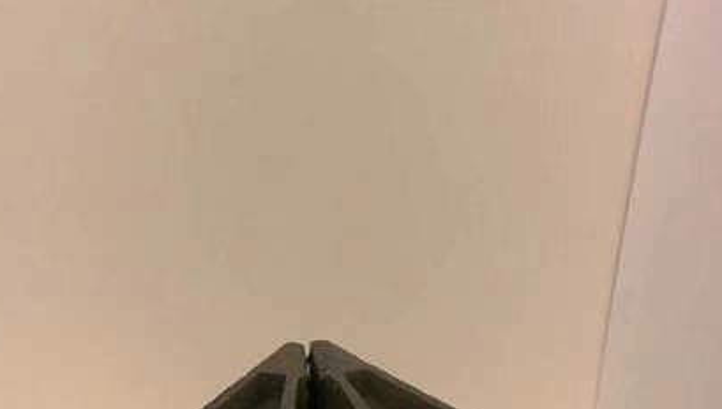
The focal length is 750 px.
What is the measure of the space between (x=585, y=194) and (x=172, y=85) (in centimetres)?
31.0

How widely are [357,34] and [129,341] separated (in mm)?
284

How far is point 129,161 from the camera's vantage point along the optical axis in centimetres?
52.3

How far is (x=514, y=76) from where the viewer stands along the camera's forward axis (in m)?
0.544

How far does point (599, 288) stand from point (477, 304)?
3.74 inches

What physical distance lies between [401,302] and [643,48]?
9.75 inches

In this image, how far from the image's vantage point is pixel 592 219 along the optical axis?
584mm

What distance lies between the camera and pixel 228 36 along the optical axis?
504 mm

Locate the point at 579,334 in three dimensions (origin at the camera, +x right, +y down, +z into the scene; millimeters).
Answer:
(169, 103, 611)

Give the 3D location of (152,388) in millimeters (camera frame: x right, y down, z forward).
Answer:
(-165, 146, 571)

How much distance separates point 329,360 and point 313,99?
0.410 meters

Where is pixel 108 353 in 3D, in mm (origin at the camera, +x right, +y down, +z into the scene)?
(-196, 116, 557)

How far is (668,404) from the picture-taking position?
549mm

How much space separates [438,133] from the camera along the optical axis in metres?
0.547

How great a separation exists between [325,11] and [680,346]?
333 mm

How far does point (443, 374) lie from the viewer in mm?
603

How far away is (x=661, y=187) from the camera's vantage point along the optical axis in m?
0.555

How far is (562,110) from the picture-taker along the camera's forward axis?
556 mm
